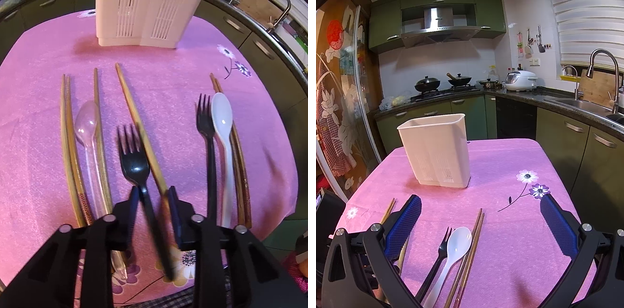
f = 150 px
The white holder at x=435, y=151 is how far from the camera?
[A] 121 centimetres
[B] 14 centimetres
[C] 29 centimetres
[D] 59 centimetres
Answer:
C
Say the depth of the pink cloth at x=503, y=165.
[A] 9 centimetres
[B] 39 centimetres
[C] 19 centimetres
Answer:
B
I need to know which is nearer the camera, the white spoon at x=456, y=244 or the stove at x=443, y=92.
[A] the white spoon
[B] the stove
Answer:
A
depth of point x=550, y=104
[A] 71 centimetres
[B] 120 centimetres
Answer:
A
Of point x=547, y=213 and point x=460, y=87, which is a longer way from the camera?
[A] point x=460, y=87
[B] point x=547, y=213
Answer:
A
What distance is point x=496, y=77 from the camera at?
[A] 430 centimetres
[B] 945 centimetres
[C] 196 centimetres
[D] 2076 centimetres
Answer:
C
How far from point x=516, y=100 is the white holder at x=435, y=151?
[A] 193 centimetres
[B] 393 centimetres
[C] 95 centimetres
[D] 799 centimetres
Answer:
C
